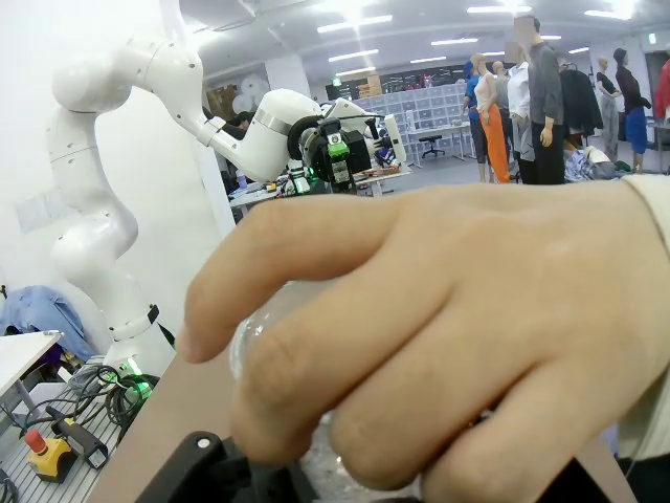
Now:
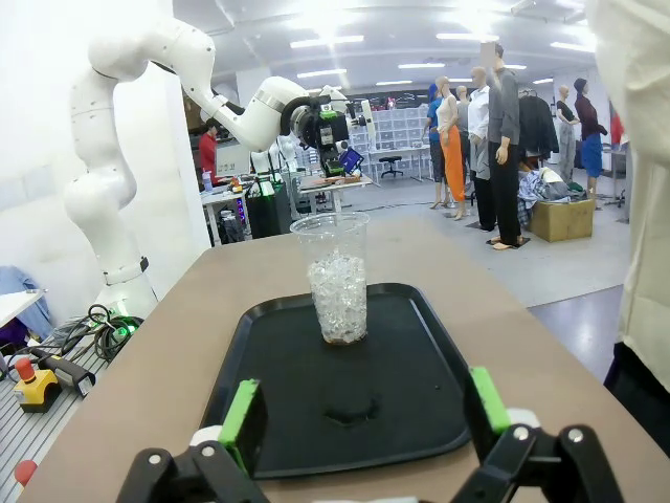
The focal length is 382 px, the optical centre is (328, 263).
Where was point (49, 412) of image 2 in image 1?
[65, 482]
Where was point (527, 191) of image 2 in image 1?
[573, 172]
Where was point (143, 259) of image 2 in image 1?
[152, 308]
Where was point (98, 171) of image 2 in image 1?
[88, 219]
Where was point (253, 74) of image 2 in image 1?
[282, 63]
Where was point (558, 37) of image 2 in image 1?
[592, 4]
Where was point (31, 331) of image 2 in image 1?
[66, 350]
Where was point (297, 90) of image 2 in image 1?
[306, 105]
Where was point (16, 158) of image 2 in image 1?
[34, 179]
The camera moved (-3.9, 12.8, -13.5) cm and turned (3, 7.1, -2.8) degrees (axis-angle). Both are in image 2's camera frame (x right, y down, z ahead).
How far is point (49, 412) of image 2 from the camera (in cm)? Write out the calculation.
Same point in image 1: (65, 482)
Lens distortion: too large to triangulate
Estimated depth ≈ 54.7 cm
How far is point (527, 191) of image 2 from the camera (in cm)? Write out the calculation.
Same point in image 1: (573, 172)
Lens distortion: too large to triangulate
Estimated depth ≈ 333.5 cm
